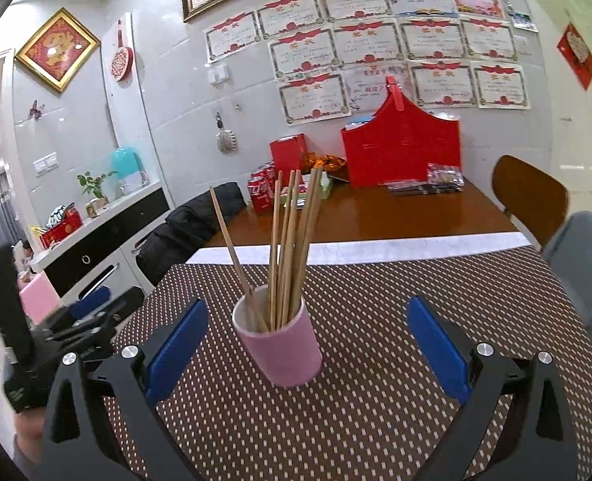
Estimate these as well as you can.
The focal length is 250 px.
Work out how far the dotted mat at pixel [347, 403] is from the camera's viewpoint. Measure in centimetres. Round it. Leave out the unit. 24
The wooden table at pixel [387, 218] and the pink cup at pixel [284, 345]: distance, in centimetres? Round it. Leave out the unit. 46
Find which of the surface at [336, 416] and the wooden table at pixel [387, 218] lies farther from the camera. wooden table at pixel [387, 218]
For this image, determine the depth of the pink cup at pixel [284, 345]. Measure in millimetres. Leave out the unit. 234
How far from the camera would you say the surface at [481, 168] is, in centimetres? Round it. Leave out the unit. 81
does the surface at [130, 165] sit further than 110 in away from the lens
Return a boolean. false
